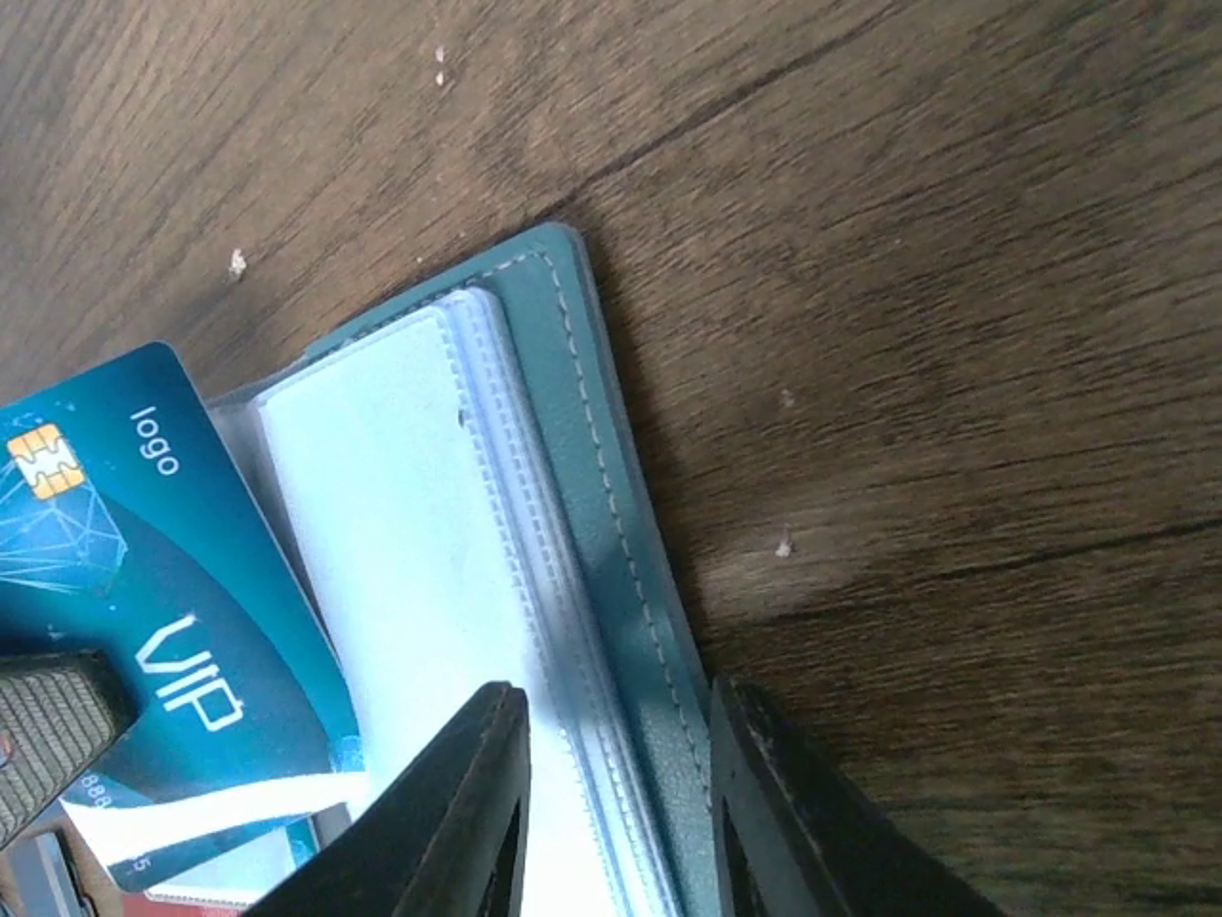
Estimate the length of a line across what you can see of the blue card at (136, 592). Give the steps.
Physical size ≈ 8.5 cm
Edges: (47, 391), (247, 839)
Size in the image = √((247 − 47)² + (839 − 391)²) = 491 px
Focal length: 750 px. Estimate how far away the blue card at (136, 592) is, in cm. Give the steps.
Distance from the camera = focal length × physical size / size in the image = 750 × 8.5 / 491 = 13.0 cm
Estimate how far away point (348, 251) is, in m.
0.126
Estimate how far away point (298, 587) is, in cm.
12.9
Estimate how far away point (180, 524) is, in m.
0.125
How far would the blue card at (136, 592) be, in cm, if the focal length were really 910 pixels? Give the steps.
Distance from the camera = focal length × physical size / size in the image = 910 × 8.5 / 491 = 15.8 cm
